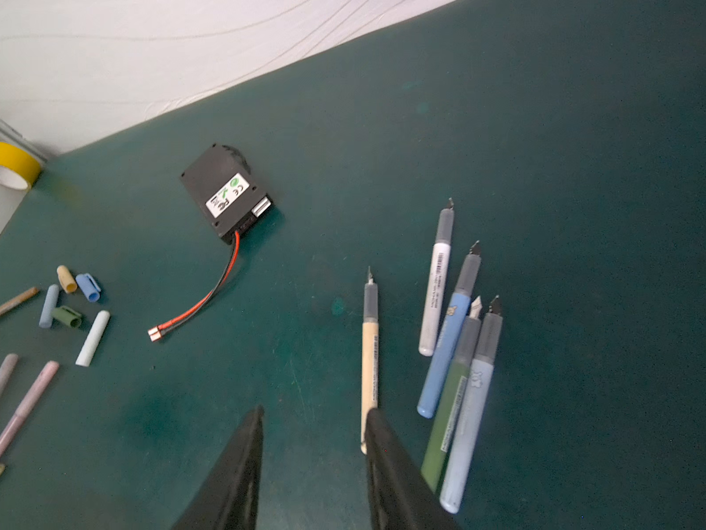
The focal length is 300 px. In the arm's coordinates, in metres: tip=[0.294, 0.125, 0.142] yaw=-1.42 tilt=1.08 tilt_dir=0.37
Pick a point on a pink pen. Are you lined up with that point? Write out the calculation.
Pink pen: at (49, 370)
Where the gripper would land if lowered vertically: (387, 442)
Gap right in the picture ≈ -0.378 m
Gap up in the picture ≈ 0.076 m
Picture right, in the arm's axes = (cos(yaw), sin(yaw)) = (cos(-1.42), sin(-1.42)) = (0.150, -0.989)
Picture up, in the arm's axes = (-sin(yaw), cos(yaw)) = (0.989, 0.150)
Move = gap right × picture right + gap up × picture up = -0.378 × (0.150, -0.989) + 0.076 × (0.989, 0.150) = (0.018, 0.385) m
Goal = tip + move = (0.294, 0.125) + (0.018, 0.385) = (0.312, 0.510) m
Distance to move = √(0.018² + 0.385²) = 0.385 m
Lined up (within 0.02 m)? 0.385 ≥ 0.02, so no
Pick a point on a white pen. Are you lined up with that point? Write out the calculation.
White pen: at (440, 256)
Where the gripper would land if lowered vertically: (387, 442)
Gap right in the picture ≈ 0.059 m
Gap up in the picture ≈ 0.111 m
Picture right, in the arm's axes = (cos(yaw), sin(yaw)) = (cos(-1.42), sin(-1.42)) = (0.150, -0.989)
Picture up, in the arm's axes = (-sin(yaw), cos(yaw)) = (0.989, 0.150)
Move = gap right × picture right + gap up × picture up = 0.059 × (0.150, -0.989) + 0.111 × (0.989, 0.150) = (0.119, -0.042) m
Goal = tip + move = (0.294, 0.125) + (0.119, -0.042) = (0.413, 0.083) m
Distance to move = √(0.119² + (-0.042)²) = 0.126 m
Lined up (within 0.02 m)? 0.126 ≥ 0.02, so no
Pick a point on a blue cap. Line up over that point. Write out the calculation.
Blue cap: at (84, 280)
Where the gripper would land if lowered vertically: (387, 442)
Gap right in the picture ≈ -0.376 m
Gap up in the picture ≈ 0.184 m
Picture right, in the arm's axes = (cos(yaw), sin(yaw)) = (cos(-1.42), sin(-1.42)) = (0.150, -0.989)
Picture up, in the arm's axes = (-sin(yaw), cos(yaw)) = (0.989, 0.150)
Move = gap right × picture right + gap up × picture up = -0.376 × (0.150, -0.989) + 0.184 × (0.989, 0.150) = (0.126, 0.399) m
Goal = tip + move = (0.294, 0.125) + (0.126, 0.399) = (0.420, 0.524) m
Distance to move = √(0.126² + 0.399²) = 0.418 m
Lined up already (within 0.02 m)? 0.418 ≥ 0.02, so no
